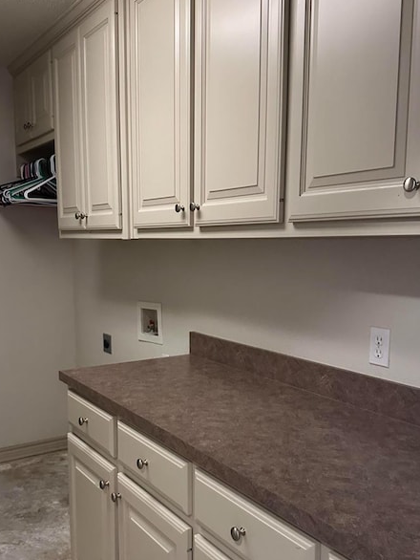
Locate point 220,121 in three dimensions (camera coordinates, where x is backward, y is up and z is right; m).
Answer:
(-1.70, 0.46, 0.03)

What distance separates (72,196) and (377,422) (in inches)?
68.5

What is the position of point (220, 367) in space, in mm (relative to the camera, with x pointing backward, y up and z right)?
(-2187, -340, 39)

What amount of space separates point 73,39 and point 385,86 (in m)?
1.78

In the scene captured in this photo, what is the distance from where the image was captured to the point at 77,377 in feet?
6.52

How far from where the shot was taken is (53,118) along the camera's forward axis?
2.83m

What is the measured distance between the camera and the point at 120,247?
119 inches

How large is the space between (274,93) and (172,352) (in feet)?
4.58

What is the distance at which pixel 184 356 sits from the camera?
7.77ft

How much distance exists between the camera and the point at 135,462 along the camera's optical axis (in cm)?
163

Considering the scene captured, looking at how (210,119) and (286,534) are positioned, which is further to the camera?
(210,119)

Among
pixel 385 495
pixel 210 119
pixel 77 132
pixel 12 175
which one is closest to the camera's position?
pixel 385 495

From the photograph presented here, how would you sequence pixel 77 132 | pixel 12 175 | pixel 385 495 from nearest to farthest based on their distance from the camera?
pixel 385 495 < pixel 77 132 < pixel 12 175

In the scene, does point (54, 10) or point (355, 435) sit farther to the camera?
point (54, 10)

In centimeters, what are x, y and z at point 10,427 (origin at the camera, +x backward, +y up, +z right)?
(-349, -93, -126)

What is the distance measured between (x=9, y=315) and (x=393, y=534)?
297 cm

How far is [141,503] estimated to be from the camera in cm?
160

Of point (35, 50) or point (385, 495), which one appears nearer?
point (385, 495)

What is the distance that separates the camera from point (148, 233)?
211cm

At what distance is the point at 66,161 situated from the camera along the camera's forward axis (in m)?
2.68

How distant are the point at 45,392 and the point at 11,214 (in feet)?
3.73

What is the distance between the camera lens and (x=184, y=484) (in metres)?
1.40

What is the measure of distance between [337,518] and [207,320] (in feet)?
4.64
